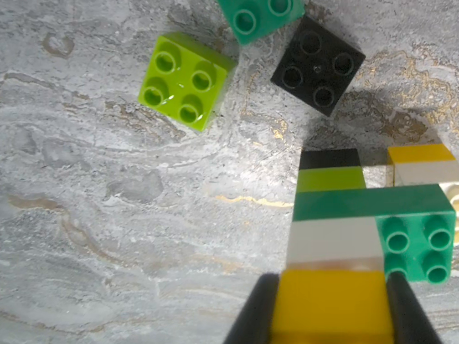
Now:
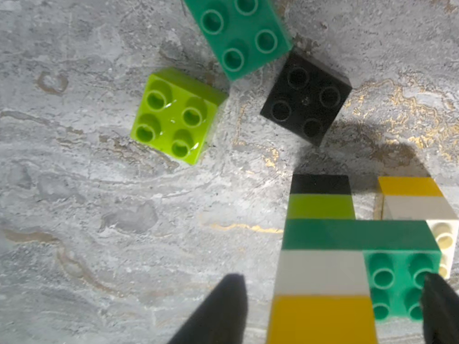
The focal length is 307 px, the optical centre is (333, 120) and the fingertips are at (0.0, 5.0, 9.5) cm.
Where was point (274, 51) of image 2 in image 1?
[287, 14]
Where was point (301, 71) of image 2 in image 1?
[315, 36]
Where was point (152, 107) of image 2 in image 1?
[161, 69]
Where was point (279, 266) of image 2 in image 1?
[289, 238]
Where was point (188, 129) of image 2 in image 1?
[197, 94]
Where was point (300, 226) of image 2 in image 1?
[310, 198]
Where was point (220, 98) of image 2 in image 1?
[229, 65]
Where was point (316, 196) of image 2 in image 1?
[325, 169]
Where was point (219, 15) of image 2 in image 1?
out of view
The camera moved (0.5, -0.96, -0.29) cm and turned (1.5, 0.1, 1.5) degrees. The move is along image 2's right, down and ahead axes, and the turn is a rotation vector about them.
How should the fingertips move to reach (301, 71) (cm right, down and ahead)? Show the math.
Match in image 1: (315, 36)
Lens distortion: small, but non-square pixels can throw off triangulation
Depth by eye ≈ 13.5 cm
Right of the camera ≈ -1.4 cm
Down from the camera ≈ -2.0 cm
Offset = (right, down, depth) - fingertips = (-1.4, -2.0, 13.5) - (0.0, 5.0, 9.5) = (-1.4, -7.0, 4.0) cm
Between the fingers? no
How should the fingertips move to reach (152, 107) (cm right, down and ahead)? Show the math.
Match in image 1: (161, 69)
Lens distortion: small, but non-square pixels can throw off triangulation
Depth by eye ≈ 13.4 cm
Right of the camera = (x - centre x) × depth / focal length = (152 - 333) × 13.4 / 307 = -7.9 cm
Down from the camera = (y - centre y) × depth / focal length = (107 - 120) × 13.4 / 307 = -0.6 cm
Offset = (right, down, depth) - fingertips = (-7.9, -0.6, 13.4) - (0.0, 5.0, 9.5) = (-7.9, -5.6, 3.9) cm
Between the fingers? no
